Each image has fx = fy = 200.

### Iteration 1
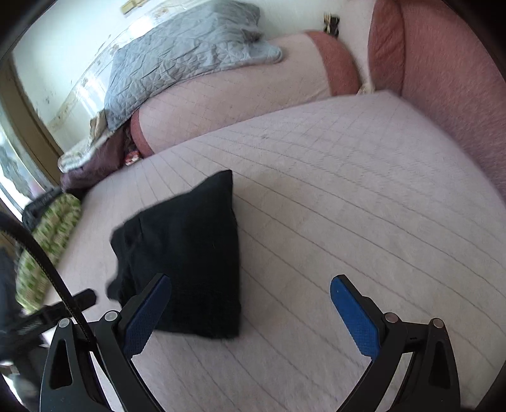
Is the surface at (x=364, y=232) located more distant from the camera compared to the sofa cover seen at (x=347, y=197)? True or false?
false


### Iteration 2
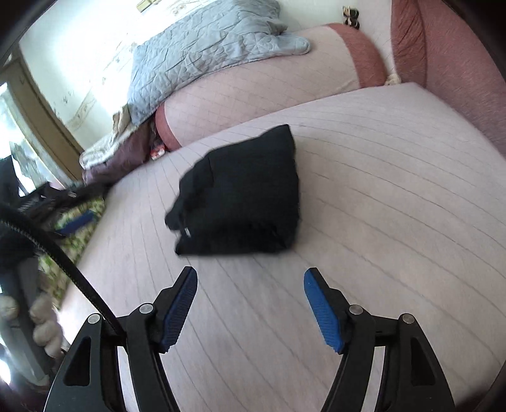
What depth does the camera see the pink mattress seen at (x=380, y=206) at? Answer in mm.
approximately 175 millimeters

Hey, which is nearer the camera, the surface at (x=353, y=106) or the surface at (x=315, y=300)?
the surface at (x=315, y=300)

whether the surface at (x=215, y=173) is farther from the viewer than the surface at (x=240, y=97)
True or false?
false

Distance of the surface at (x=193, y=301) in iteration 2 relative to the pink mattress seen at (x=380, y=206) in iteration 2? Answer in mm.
approximately 233 millimeters

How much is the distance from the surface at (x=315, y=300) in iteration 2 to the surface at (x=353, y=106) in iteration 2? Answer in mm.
approximately 403 millimeters

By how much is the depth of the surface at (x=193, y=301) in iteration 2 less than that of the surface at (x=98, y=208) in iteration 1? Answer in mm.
300 millimeters

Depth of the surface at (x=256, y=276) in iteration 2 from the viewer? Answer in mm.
approximately 194 millimeters

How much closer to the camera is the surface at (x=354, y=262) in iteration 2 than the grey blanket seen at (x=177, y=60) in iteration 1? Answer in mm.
235 millimeters

